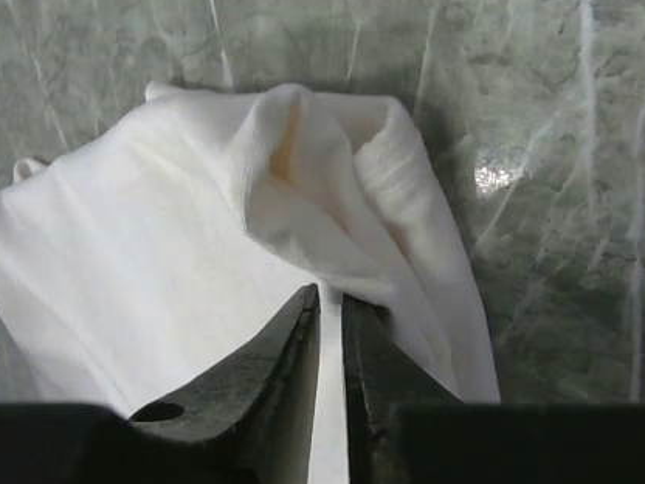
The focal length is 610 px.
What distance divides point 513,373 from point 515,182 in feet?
0.142

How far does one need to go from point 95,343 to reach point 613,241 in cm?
20.3

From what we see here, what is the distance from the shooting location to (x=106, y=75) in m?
0.213

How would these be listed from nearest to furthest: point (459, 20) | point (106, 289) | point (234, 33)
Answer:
point (459, 20), point (234, 33), point (106, 289)

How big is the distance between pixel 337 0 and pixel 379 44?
1.4 centimetres

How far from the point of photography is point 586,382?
118mm

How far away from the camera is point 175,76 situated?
18.2cm

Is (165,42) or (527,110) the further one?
(165,42)

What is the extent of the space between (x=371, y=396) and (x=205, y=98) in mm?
98

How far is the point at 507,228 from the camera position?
0.388 feet

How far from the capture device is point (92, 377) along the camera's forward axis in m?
0.268

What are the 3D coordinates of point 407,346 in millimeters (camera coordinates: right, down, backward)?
(18, 22, -129)

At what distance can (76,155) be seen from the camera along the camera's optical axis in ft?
0.704

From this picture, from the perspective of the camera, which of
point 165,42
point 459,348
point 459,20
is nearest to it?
point 459,20

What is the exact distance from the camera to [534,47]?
0.101 metres

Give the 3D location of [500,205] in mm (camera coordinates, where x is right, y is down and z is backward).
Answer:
(35, -7, -118)

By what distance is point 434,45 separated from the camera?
115 millimetres

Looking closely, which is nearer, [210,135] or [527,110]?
[527,110]

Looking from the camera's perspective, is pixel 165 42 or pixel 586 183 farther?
pixel 165 42

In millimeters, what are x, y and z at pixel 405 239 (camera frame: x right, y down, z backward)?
(18, -1, -129)

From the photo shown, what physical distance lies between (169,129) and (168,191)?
22 mm

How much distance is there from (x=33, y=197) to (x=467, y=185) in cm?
19.9

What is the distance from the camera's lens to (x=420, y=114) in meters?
0.123
